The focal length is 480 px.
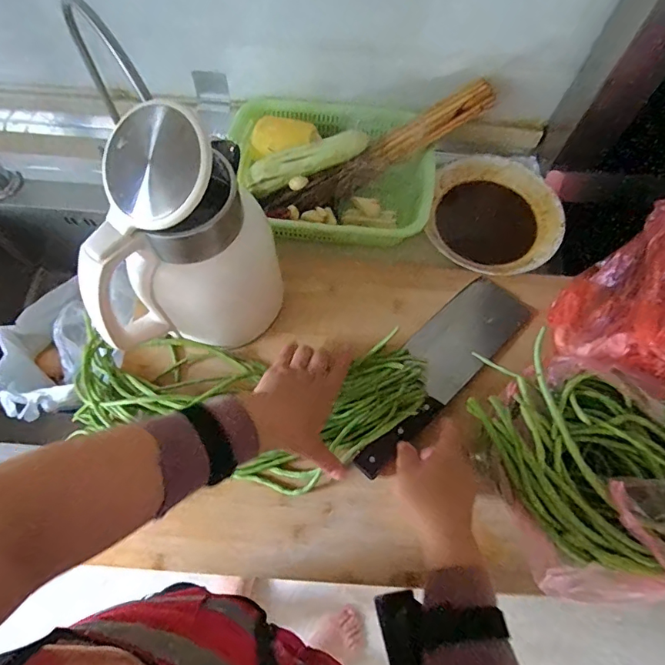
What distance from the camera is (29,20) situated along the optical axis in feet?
3.61

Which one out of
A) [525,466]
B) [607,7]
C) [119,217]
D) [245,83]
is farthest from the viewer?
[245,83]

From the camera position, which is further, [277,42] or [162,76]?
[162,76]

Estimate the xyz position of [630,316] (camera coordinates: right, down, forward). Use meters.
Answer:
(0.323, -0.017, 0.515)

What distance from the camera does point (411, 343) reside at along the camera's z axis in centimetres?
59.9

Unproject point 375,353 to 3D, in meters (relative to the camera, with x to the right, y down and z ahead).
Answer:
(0.051, 0.025, 0.569)

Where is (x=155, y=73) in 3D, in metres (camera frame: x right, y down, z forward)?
(-0.256, -0.376, 0.690)

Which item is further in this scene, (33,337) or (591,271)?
(33,337)

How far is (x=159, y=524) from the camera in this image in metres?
0.51

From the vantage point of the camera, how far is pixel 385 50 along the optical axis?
0.61 m

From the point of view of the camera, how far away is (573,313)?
57.3 cm

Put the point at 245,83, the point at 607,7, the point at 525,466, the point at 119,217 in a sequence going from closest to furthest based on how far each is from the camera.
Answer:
the point at 119,217 → the point at 525,466 → the point at 607,7 → the point at 245,83

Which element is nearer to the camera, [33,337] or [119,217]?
[119,217]

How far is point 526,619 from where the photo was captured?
1.23 meters

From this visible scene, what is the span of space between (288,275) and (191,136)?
0.894 ft

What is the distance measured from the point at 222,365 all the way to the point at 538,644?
1.16 metres

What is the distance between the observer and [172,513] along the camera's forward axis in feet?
1.70

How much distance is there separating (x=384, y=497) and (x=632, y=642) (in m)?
1.05

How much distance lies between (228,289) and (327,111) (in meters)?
0.30

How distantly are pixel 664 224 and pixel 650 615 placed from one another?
111.7 centimetres

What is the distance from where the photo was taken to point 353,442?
532 mm

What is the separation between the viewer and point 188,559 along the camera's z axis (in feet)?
1.66

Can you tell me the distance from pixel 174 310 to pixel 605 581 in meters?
0.50
